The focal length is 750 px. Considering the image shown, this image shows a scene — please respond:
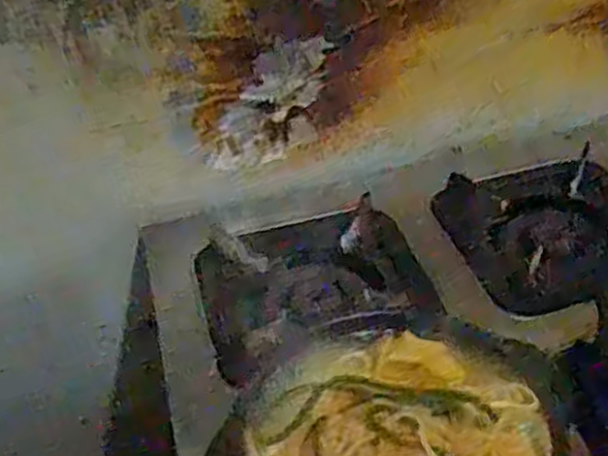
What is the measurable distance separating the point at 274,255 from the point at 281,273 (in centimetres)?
2.4

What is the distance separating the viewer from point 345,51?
2.167 feet

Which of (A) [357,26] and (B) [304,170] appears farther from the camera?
(B) [304,170]

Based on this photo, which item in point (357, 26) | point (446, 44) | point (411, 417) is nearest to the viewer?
point (411, 417)

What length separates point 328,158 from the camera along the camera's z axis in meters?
0.726

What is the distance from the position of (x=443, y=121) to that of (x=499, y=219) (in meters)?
0.117

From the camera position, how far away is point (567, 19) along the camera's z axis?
715 mm

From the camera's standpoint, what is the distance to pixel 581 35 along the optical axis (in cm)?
73.3

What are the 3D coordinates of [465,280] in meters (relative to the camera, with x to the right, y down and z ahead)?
(0.136, 0.044, 0.615)

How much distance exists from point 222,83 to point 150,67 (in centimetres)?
6.3

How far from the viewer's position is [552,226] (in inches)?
26.67

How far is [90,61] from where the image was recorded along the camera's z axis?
2.012 feet

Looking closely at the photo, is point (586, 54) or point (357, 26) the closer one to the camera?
point (357, 26)

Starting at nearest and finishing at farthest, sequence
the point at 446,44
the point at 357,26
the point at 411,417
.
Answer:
the point at 411,417, the point at 357,26, the point at 446,44

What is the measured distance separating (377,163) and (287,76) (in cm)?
12.4

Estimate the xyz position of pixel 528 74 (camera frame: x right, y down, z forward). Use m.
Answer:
(0.225, -0.154, 0.736)

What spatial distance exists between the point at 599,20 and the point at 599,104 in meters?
0.088

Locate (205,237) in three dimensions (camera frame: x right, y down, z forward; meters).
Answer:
(-0.088, 0.008, 0.679)

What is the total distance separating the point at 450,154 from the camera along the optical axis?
2.449 ft

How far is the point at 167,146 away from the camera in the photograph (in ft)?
2.247

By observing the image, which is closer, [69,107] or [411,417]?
[411,417]

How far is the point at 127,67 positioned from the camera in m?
0.623

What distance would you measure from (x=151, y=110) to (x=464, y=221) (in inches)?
11.90
